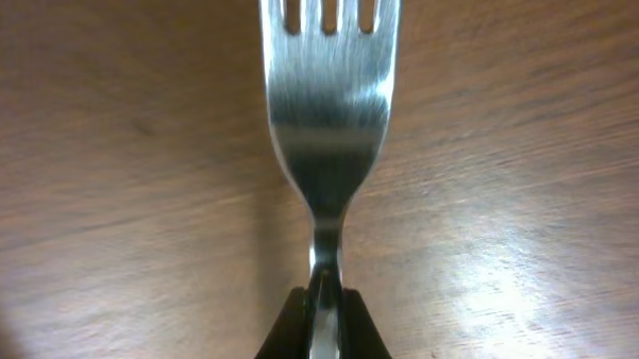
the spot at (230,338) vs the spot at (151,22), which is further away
the spot at (230,338)
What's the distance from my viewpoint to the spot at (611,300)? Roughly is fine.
13 cm
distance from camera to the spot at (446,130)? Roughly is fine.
11 cm
